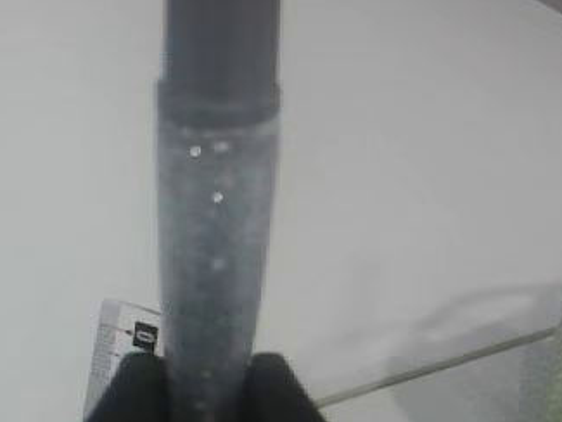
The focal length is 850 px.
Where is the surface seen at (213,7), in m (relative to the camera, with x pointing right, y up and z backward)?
(-0.007, 0.022, -0.090)

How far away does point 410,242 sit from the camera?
0.452m

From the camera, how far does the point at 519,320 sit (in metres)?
0.418

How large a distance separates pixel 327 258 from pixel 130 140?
0.136 meters

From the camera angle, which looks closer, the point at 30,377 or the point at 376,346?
the point at 30,377

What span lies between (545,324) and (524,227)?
0.258 feet

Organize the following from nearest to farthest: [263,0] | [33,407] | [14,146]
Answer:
[263,0] < [33,407] < [14,146]

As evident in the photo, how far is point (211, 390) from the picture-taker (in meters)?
0.108

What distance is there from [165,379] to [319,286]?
0.303 meters

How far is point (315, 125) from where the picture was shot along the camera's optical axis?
53.5cm

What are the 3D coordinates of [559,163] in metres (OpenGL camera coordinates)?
(0.171, 0.030, -0.552)

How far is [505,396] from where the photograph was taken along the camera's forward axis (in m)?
0.374

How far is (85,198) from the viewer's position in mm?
428

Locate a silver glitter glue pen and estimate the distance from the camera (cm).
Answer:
(220,234), 10.0 cm

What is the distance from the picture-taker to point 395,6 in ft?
2.386

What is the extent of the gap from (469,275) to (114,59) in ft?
0.887

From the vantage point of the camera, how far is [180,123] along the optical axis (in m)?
0.095

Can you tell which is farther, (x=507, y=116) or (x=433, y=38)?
(x=433, y=38)
